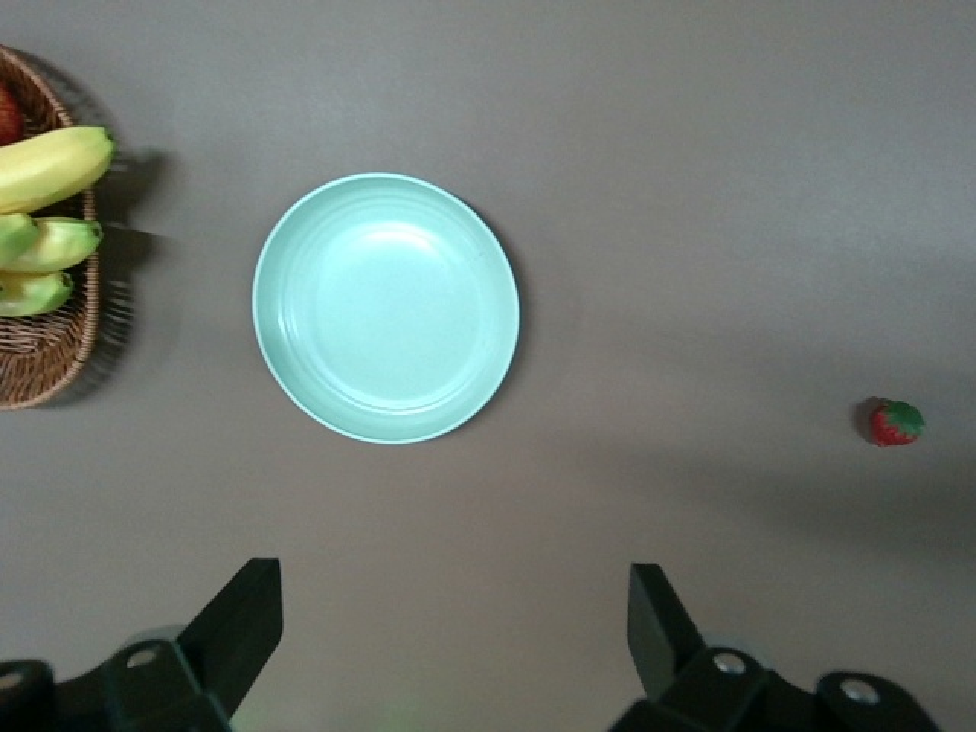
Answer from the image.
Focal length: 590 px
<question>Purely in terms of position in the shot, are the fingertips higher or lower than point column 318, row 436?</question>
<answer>The fingertips are lower in the shot.</answer>
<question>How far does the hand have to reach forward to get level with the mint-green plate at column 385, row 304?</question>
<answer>The axial distance from the jaws to the mint-green plate at column 385, row 304 is 298 millimetres.</answer>
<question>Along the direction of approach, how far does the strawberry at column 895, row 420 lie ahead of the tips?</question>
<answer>In the gripper's forward direction, the gap from the tips to the strawberry at column 895, row 420 measures 246 millimetres.</answer>
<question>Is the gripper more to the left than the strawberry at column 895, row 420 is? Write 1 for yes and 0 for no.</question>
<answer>1</answer>
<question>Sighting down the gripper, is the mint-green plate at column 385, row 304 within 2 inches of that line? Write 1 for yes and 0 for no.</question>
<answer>0</answer>
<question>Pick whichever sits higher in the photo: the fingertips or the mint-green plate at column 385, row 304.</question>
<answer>In the photo, the mint-green plate at column 385, row 304 appears higher than the fingertips.</answer>
